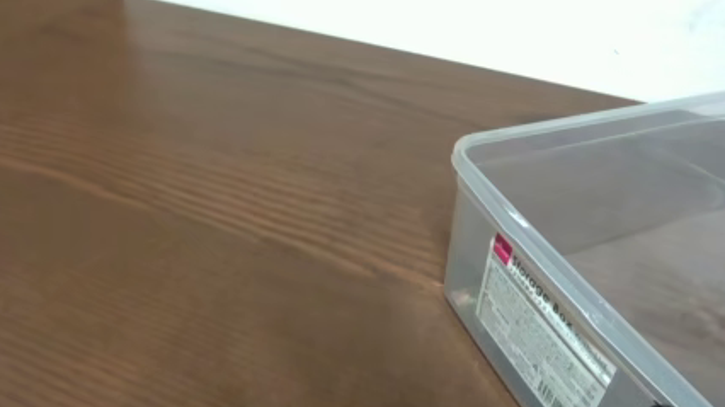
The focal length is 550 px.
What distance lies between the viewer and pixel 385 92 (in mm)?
542

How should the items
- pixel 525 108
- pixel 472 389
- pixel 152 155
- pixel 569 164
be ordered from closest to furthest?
pixel 472 389 → pixel 569 164 → pixel 152 155 → pixel 525 108

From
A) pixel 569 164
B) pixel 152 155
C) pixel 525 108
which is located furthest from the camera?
pixel 525 108

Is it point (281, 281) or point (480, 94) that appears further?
point (480, 94)

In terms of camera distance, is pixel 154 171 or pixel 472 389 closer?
pixel 472 389

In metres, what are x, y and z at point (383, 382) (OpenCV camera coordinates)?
(0.011, 0.091, 0.276)

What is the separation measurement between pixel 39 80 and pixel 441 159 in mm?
373

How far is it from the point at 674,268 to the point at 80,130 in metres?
0.46

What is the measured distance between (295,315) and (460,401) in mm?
101

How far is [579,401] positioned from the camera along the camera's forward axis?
8.58 inches

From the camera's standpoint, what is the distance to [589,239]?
1.213ft

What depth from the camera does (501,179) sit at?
29.4 centimetres

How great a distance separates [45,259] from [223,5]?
0.44 m

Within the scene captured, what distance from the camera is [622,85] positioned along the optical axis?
22.39 inches

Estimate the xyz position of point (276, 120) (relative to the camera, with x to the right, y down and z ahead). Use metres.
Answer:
(-0.074, -0.071, 0.484)

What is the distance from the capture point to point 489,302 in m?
0.27

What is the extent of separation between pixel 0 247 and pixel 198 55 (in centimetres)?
30.8

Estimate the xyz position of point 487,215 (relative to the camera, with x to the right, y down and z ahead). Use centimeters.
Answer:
(5.4, 0.5, 23.9)

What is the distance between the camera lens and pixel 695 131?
350mm

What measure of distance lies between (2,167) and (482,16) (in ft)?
1.49

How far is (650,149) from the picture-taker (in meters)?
0.34

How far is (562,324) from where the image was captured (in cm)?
21.5

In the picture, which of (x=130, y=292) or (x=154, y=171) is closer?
(x=130, y=292)
